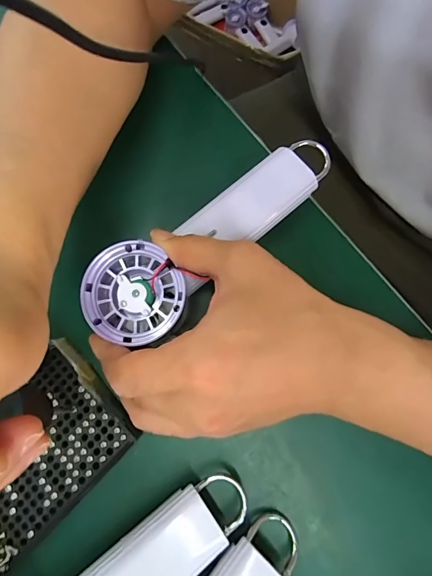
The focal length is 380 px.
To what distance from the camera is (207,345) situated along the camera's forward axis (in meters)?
0.18

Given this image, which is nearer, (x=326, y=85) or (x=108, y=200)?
(x=108, y=200)

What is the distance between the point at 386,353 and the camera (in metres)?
0.20

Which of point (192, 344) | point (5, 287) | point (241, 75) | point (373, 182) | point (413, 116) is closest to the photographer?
point (5, 287)

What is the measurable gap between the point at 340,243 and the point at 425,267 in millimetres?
216

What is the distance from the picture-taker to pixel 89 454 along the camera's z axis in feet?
0.86

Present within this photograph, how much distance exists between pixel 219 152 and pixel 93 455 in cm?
23.7

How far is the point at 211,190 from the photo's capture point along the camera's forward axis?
0.30 m

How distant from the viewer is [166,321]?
233 mm

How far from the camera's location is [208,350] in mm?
180

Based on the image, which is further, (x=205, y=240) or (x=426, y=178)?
(x=426, y=178)

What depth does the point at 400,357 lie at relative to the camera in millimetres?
199

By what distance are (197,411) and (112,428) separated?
0.333 ft

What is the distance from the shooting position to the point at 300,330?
19.1 cm

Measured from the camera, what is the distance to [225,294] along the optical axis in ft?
0.65

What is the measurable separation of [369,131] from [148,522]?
1.175 feet

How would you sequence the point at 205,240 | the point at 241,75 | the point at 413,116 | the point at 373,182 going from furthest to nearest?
1. the point at 241,75
2. the point at 373,182
3. the point at 413,116
4. the point at 205,240

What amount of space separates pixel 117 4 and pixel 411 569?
41.8 cm

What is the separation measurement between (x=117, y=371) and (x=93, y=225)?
0.13 m

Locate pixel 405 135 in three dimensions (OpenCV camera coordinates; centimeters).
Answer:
(17.2, -13.9, 33.6)

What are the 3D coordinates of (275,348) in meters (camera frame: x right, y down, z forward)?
(0.028, 0.027, 0.187)

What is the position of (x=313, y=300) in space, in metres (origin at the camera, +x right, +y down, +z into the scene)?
(0.051, 0.005, 0.204)

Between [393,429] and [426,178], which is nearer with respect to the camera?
[393,429]
